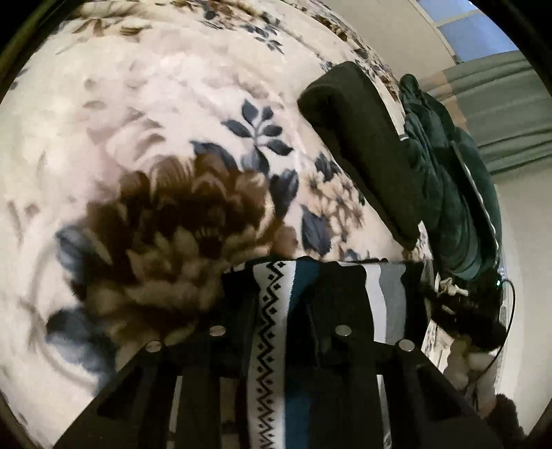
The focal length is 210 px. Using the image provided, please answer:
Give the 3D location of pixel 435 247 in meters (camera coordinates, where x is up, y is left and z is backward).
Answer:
(-0.045, -0.458, -0.490)

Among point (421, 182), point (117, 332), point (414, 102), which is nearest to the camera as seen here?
point (117, 332)

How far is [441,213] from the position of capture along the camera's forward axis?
1.497ft

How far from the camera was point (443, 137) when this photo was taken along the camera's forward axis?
53.6 cm

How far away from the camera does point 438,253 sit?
487 millimetres

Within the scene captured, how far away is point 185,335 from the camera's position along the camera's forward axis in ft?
0.409

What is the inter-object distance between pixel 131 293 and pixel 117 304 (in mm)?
14

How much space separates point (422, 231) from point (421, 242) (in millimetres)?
40

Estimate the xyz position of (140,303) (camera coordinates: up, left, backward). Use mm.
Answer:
(-47, 90, -111)

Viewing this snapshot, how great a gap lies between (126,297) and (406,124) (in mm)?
827

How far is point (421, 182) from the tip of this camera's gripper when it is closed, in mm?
549

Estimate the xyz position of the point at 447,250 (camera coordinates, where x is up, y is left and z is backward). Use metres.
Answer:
(-0.055, -0.484, -0.459)

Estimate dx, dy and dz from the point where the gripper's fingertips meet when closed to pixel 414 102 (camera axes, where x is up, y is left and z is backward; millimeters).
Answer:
(587, -585, -506)

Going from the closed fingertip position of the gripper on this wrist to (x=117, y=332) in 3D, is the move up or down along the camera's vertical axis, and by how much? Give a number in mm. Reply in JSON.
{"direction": "down", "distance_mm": 31}

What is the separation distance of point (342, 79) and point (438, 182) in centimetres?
41.7

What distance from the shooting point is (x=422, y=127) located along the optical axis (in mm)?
569

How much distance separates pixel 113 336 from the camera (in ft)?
0.307

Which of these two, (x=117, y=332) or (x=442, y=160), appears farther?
(x=442, y=160)

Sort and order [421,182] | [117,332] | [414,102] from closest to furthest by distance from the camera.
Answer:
[117,332], [421,182], [414,102]

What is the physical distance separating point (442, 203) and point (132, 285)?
65.7cm

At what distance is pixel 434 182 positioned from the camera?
0.461 m

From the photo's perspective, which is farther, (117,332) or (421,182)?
(421,182)

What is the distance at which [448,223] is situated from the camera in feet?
1.461

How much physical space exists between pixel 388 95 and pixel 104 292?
2.674 feet

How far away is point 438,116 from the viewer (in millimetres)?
592
